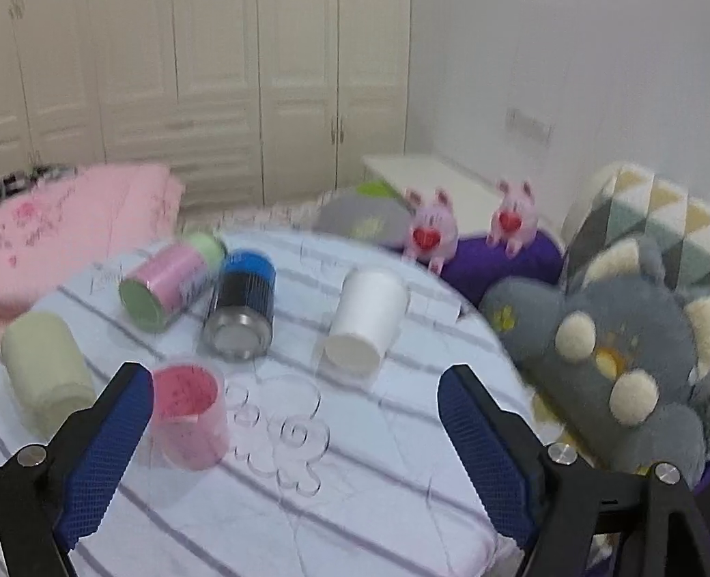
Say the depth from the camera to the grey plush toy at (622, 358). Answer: It's 64.8 centimetres away.
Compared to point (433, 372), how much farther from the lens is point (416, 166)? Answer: 140.3 centimetres behind.
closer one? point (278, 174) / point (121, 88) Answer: Point (121, 88).
